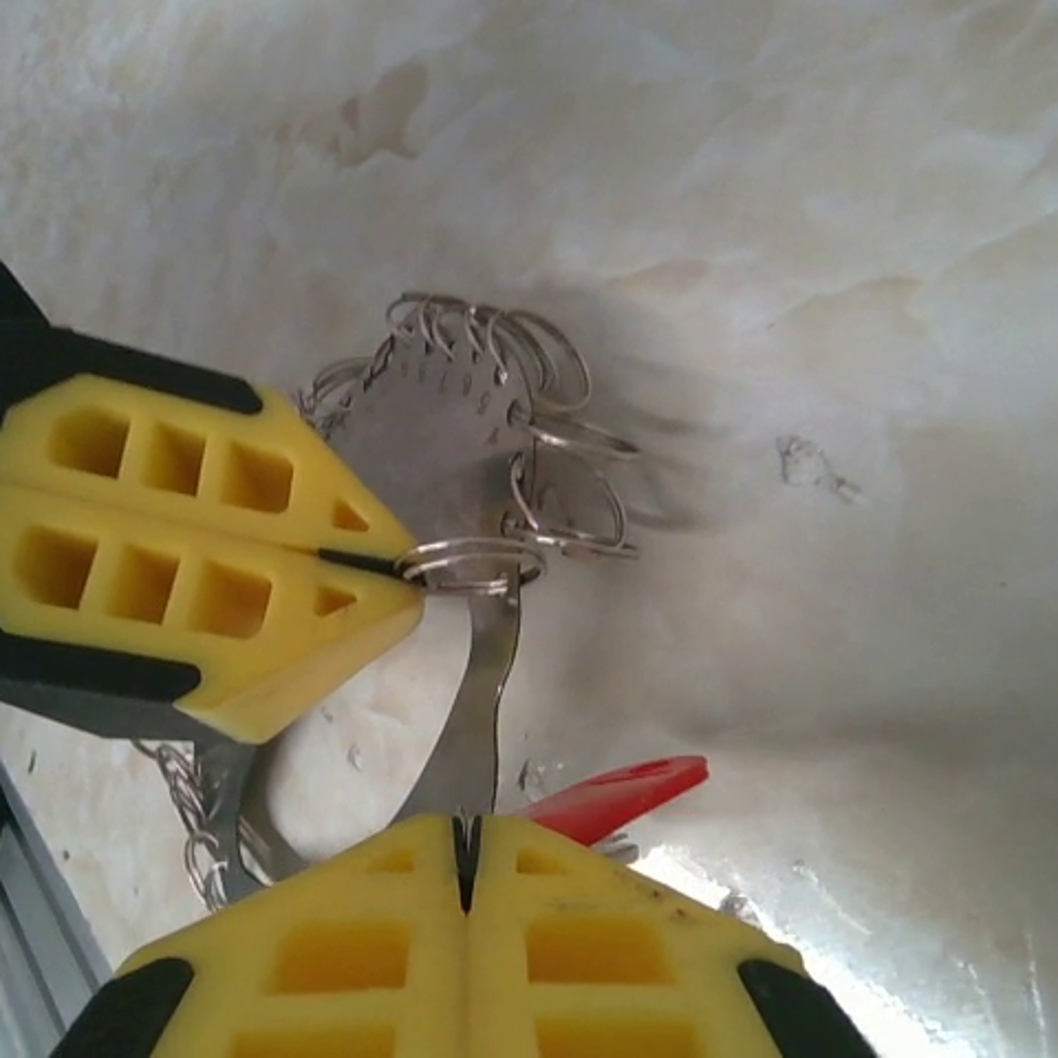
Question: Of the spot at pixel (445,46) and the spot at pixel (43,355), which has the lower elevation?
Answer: spot at pixel (445,46)

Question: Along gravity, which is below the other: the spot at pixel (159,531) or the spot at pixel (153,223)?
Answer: spot at pixel (153,223)

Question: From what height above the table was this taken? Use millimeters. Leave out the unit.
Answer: 130

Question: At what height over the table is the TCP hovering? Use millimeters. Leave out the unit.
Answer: 61

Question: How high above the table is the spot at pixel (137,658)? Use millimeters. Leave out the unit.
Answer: 80

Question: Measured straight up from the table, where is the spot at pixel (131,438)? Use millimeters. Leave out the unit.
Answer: 81

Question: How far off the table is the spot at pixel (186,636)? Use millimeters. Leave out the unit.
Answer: 75

